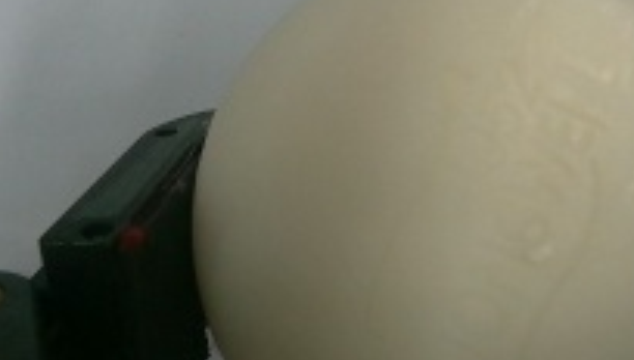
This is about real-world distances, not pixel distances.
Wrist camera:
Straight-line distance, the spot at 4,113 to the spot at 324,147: 10.6 cm.
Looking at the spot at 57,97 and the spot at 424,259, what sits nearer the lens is the spot at 424,259.
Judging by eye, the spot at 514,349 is 6.7 cm from the camera.
